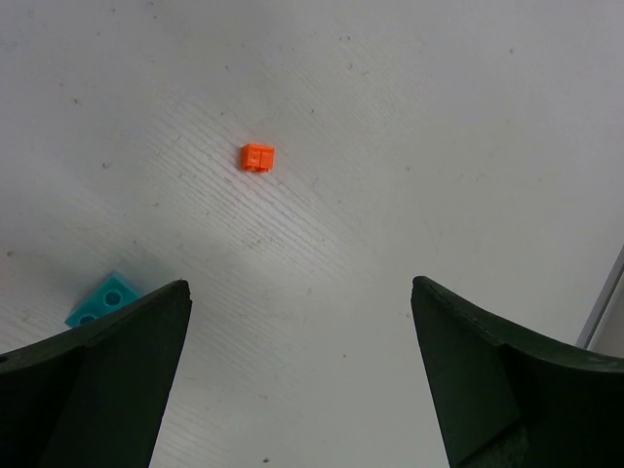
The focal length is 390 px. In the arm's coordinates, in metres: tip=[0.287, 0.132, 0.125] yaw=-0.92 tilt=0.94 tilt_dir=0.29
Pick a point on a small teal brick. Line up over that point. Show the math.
Small teal brick: pixel (115, 292)
Where the gripper would land: (235, 265)
Offset right in the image ≈ -0.067 m
Offset up in the image ≈ -0.009 m
Image right, in the arm's axes = (cos(yaw), sin(yaw)) = (cos(-0.92), sin(-0.92)) = (0.606, -0.796)
Image up, in the arm's axes = (-sin(yaw), cos(yaw)) = (0.796, 0.606)
Move = offset right × image right + offset up × image up = -0.067 × (0.606, -0.796) + (-0.009) × (0.796, 0.606) = (-0.048, 0.048) m
New position = tip + move = (0.287, 0.132) + (-0.048, 0.048) = (0.239, 0.180) m
Distance to move = √((-0.048)² + 0.048²) = 0.068 m
Lined up before the move (within 0.02 m)? 0.068 ≥ 0.02, so no
